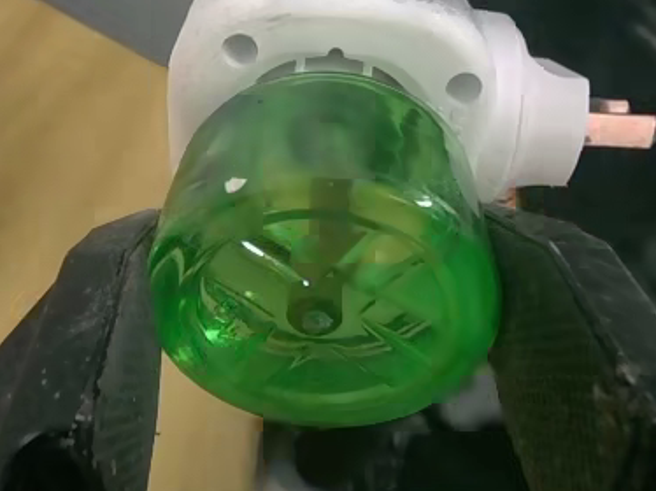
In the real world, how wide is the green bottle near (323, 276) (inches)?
1.6 in
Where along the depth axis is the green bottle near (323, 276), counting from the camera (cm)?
8.3 cm
